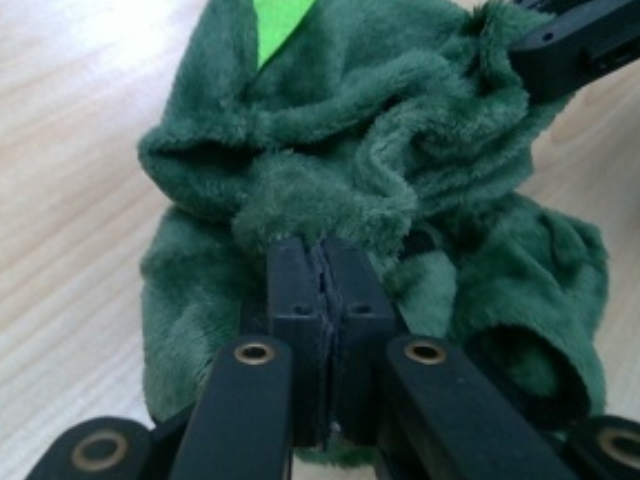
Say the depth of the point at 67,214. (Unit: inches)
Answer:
7.4 inches.
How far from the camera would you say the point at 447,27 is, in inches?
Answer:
5.9 inches.
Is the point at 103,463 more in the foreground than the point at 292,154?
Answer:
Yes.
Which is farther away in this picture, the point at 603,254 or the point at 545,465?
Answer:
The point at 603,254.
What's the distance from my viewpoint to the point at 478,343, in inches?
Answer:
6.4 inches.
